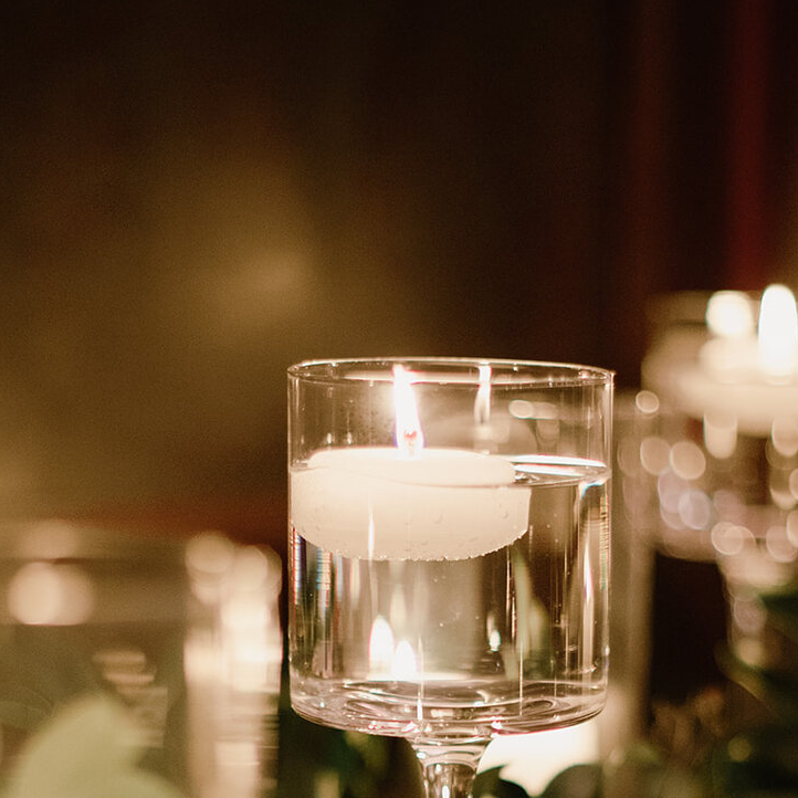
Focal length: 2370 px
A gripper closing on the floating white candle at (409, 494) needs an opening of about 2.2 in.
The distance between the lens and the stemmed glass candle holder at (449, 577) is 22.4 in.
Based on the photo, the length of the glass rim at (454, 370) is estimated at 3.2 in.
The vector from the stemmed glass candle holder at (449, 577) to the glass rim at (454, 370) has a length of 2.3 in.
